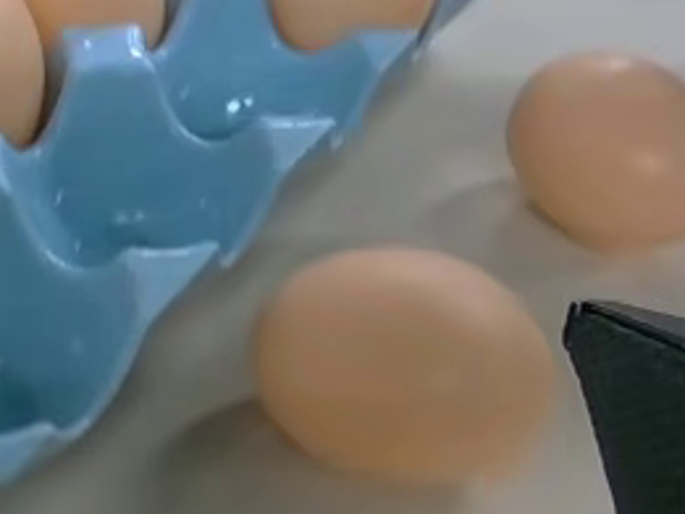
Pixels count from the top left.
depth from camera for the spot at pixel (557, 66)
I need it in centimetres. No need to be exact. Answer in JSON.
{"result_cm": 24}
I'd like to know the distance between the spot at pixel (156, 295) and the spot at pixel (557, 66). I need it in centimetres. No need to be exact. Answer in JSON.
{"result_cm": 12}
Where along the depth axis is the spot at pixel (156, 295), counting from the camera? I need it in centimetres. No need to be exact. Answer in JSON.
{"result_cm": 17}
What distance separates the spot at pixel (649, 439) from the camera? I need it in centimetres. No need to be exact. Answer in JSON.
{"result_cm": 10}
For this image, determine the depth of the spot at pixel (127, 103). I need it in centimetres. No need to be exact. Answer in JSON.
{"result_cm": 20}
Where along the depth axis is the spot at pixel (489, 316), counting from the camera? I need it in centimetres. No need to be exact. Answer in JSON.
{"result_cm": 17}
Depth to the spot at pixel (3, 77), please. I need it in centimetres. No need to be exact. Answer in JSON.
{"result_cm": 19}
